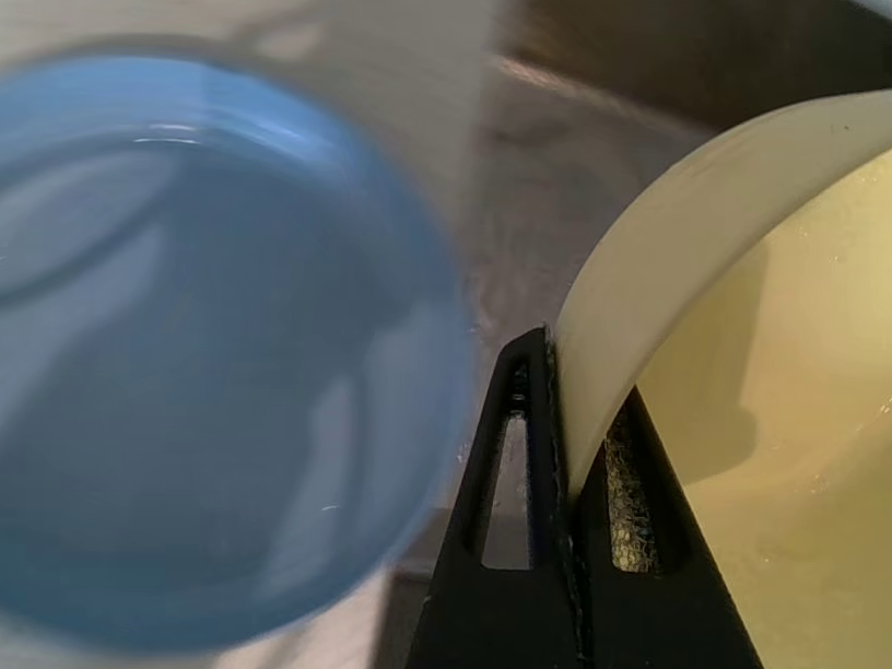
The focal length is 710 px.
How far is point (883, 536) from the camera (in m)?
0.159
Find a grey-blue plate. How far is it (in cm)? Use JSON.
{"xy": [152, 374], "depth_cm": 25.8}
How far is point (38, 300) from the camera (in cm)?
23.9
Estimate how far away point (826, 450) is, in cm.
16.7
